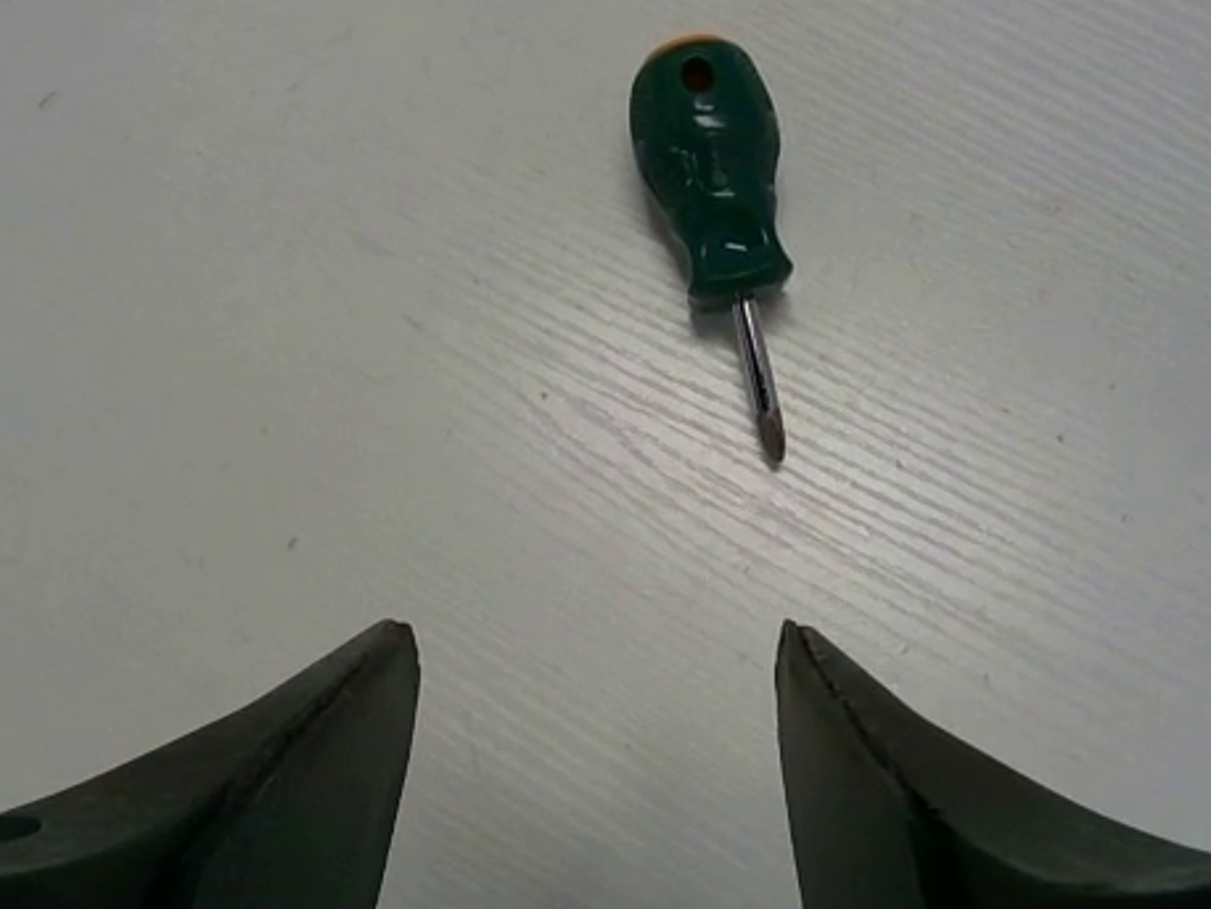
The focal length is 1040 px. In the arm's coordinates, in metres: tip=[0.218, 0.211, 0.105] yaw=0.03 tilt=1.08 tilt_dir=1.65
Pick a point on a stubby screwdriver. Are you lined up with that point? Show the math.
Stubby screwdriver: at (704, 125)
Spot straight below the gripper: (650, 682)
Gap right in the picture: about 0.014 m
Gap up in the picture: about 0.121 m
Picture right, in the arm's axes = (cos(yaw), sin(yaw)) = (cos(0.03), sin(0.03)) = (1.000, 0.030)
Picture up, in the arm's axes = (-sin(yaw), cos(yaw)) = (-0.030, 1.000)
Move = gap right * picture right + gap up * picture up = 0.014 * (1.000, 0.030) + 0.121 * (-0.030, 1.000) = (0.010, 0.121) m
Goal = tip + move = (0.218, 0.211) + (0.010, 0.121) = (0.228, 0.332) m
Length of the move = sqrt(0.010^2 + 0.121^2) = 0.121 m
Lined up (within 0.02 m)? 0.121 >= 0.02, so no
